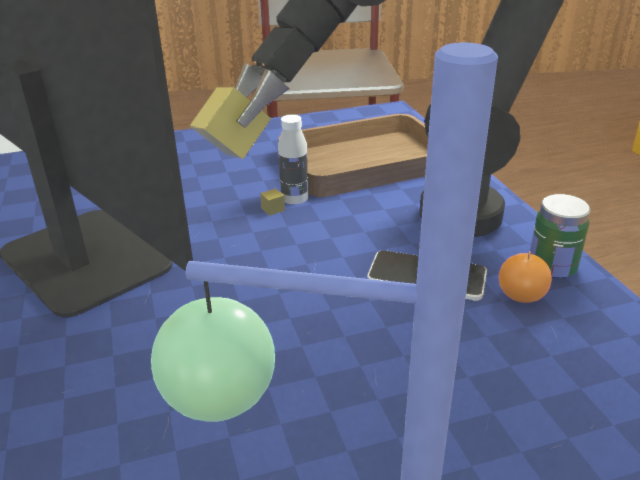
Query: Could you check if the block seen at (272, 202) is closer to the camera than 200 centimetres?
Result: yes
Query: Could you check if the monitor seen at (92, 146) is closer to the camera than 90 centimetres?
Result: yes
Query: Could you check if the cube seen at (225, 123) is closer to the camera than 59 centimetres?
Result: no
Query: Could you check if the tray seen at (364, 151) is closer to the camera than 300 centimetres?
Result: yes
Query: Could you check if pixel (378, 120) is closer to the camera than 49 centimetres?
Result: no
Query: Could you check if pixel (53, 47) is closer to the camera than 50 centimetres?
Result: no
